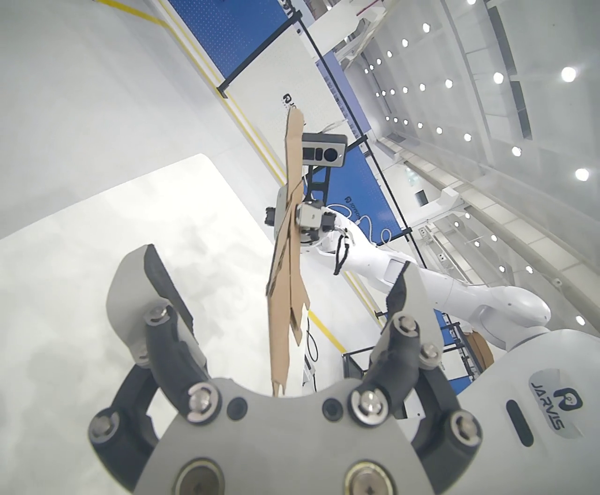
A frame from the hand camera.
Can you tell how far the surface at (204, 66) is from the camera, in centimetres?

248.6 centimetres

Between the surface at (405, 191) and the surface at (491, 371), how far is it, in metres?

6.210 metres

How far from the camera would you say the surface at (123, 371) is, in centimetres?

26.3 centimetres

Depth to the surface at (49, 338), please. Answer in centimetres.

21.6 centimetres

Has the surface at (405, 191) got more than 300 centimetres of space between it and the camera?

yes

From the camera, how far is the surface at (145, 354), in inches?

2.9 inches

